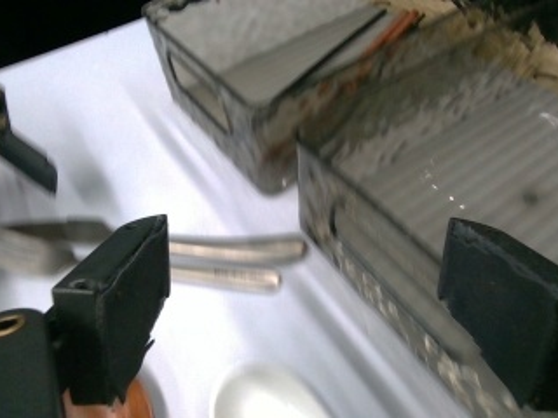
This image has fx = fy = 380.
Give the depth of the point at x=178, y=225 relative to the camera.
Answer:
249 millimeters
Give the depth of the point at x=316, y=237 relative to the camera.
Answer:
223 millimeters
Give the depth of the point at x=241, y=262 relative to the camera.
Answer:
227 millimeters
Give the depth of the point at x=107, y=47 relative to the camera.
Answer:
392 millimeters
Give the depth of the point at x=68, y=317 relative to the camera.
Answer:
61 millimeters
